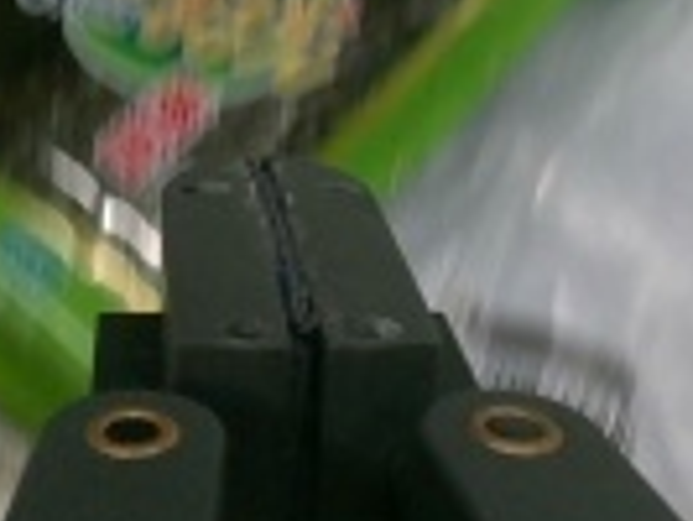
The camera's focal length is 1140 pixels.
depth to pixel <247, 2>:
19 centimeters
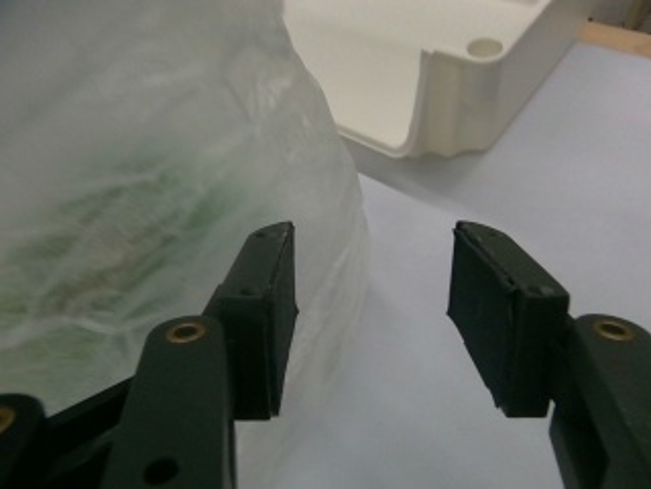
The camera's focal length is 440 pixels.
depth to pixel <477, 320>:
9 centimeters
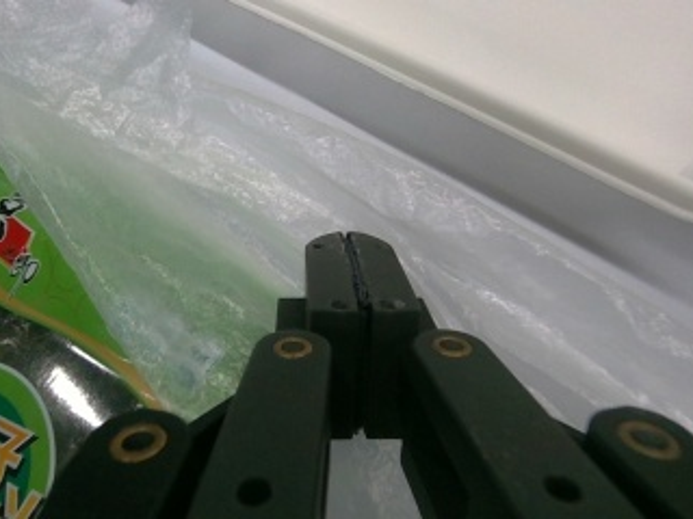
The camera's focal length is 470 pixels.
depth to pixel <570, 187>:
12 centimeters
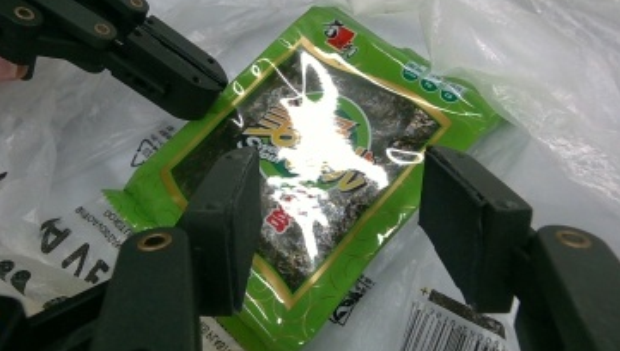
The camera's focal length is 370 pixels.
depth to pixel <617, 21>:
17 centimeters
